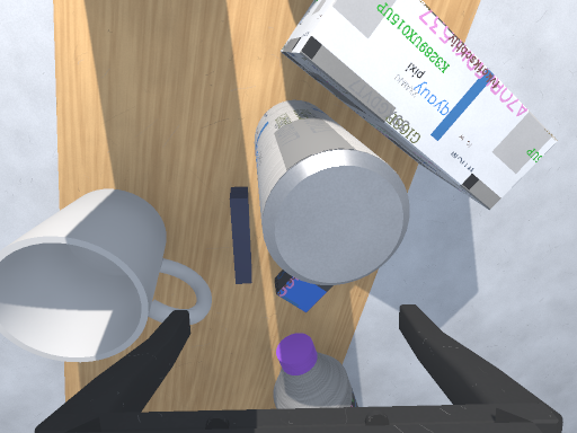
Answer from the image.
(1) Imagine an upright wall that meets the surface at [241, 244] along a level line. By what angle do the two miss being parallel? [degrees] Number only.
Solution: 90
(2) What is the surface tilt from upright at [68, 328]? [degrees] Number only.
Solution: 4
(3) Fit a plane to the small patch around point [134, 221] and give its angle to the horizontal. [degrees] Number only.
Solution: 86
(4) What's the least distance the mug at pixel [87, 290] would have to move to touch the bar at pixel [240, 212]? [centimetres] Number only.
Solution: 2
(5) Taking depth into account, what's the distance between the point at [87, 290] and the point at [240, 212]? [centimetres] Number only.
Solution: 12
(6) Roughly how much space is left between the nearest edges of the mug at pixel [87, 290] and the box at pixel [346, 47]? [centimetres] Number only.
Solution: 13
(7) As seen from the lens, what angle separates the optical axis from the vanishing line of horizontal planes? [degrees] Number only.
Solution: 64
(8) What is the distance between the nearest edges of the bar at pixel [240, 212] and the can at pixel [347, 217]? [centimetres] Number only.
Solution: 2
